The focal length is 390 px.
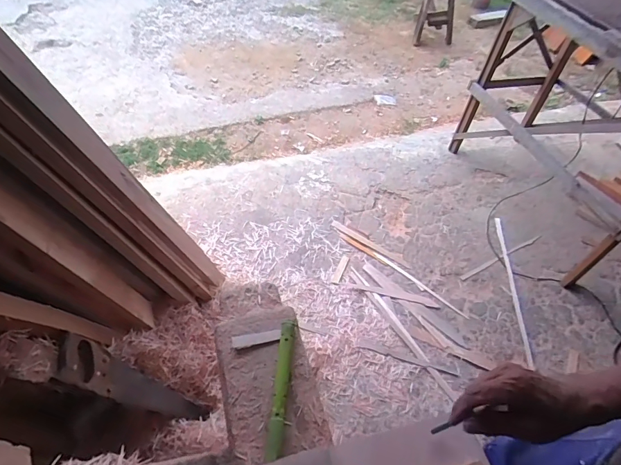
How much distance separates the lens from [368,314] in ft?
4.718

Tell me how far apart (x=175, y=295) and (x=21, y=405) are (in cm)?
43.9

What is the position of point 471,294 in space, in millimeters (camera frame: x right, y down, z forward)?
(630, 243, 1522)

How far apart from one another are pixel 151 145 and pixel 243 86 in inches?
30.65

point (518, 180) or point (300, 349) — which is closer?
point (300, 349)

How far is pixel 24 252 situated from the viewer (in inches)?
29.53

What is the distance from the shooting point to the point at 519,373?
1.378 ft

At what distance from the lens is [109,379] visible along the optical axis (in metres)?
0.902

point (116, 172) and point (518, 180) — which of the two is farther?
point (518, 180)

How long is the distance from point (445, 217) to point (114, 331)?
1388 mm

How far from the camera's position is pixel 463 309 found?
1.480m

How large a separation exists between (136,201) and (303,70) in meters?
2.075

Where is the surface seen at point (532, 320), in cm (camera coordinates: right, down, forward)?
(83.6, 33.0, 146.5)

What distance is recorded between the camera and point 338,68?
274.7cm

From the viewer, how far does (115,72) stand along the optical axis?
2.488 meters

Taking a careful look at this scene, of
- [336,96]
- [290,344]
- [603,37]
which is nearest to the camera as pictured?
[290,344]

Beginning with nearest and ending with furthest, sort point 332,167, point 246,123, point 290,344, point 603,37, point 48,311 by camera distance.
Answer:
point 290,344 < point 48,311 < point 603,37 < point 332,167 < point 246,123

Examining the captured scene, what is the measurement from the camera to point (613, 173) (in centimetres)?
203.2

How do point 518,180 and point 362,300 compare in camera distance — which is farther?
point 518,180

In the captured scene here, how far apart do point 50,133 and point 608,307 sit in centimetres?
186.7

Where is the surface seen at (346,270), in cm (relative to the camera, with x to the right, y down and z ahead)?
(14.5, 15.3, 154.8)

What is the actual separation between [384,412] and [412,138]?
58.00 inches

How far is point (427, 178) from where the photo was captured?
6.282ft
